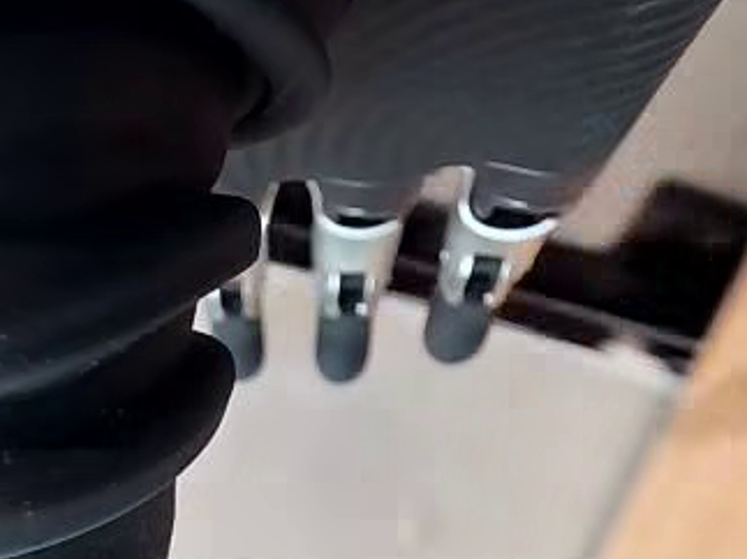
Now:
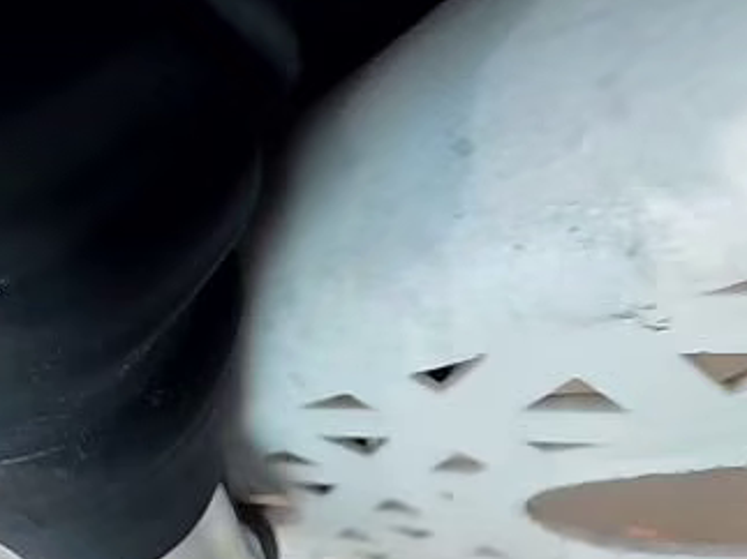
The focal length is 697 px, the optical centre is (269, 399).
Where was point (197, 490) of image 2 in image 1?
on the gripper
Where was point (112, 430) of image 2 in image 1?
on the gripper
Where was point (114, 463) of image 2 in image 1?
on the gripper
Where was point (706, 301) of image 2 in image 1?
out of view
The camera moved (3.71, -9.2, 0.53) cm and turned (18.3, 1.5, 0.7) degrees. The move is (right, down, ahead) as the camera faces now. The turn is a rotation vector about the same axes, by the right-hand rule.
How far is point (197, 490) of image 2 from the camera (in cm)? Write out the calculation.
Same point in image 1: it moves with the camera, so can't triangulate
Estimated depth ~ 7.9 cm
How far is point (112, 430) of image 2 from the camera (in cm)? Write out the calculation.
Same point in image 1: it moves with the camera, so can't triangulate
Estimated depth ~ 6.4 cm
